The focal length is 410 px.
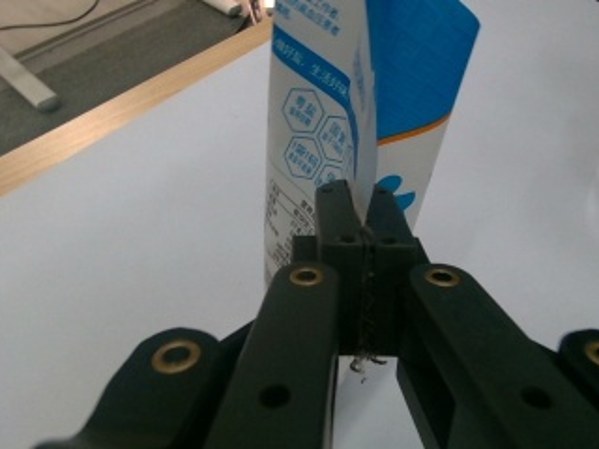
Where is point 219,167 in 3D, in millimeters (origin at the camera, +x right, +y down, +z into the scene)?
(-55, -40, 287)

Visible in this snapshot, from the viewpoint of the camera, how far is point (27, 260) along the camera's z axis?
0.797 ft

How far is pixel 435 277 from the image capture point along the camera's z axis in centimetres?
7.9

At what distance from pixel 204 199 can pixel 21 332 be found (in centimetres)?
12.2

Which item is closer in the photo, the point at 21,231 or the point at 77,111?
the point at 21,231

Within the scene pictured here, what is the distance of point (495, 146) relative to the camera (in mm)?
308

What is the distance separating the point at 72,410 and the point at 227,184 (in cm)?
15.3

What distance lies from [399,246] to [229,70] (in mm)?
304

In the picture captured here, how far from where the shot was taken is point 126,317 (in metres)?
0.225

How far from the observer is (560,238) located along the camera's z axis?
0.859ft

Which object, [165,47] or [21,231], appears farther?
[165,47]

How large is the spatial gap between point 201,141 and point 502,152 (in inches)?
8.99

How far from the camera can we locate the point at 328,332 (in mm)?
64

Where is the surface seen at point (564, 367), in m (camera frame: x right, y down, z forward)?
(0.040, 0.022, 0.058)

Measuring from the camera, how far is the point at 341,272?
0.087 m

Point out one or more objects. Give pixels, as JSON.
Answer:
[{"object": "pouch", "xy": [367, 141]}]

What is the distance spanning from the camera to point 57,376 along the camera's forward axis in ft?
0.678

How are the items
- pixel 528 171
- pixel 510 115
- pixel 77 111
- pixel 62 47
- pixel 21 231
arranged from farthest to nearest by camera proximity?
pixel 62 47
pixel 77 111
pixel 510 115
pixel 528 171
pixel 21 231
